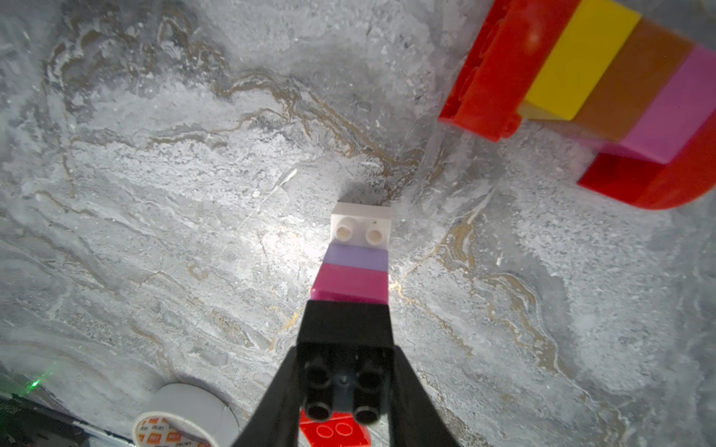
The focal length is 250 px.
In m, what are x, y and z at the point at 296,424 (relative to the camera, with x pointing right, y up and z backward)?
(-0.016, -0.062, -0.081)

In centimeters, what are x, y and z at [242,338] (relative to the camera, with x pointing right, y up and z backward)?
(-8.2, -8.8, -19.7)

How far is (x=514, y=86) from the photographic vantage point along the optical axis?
9.1 centimetres

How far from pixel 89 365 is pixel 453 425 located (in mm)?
332

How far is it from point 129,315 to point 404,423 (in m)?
0.24

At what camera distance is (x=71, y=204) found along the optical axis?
6.87 inches

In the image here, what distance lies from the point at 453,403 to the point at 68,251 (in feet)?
1.02

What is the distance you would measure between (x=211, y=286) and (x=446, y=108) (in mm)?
186

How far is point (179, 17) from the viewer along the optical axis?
0.412ft

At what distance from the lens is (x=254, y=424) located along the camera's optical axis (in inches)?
2.44

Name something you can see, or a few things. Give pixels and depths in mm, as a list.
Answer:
- pink brick [350, 282]: 109 mm
- black brick [345, 328]: 87 mm
- lilac brick [355, 255]: 126 mm

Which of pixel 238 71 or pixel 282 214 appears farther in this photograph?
pixel 282 214

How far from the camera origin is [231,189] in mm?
154

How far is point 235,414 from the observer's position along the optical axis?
233 mm

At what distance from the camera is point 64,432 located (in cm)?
27.3

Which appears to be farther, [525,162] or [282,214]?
[282,214]

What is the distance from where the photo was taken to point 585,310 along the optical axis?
5.91 inches
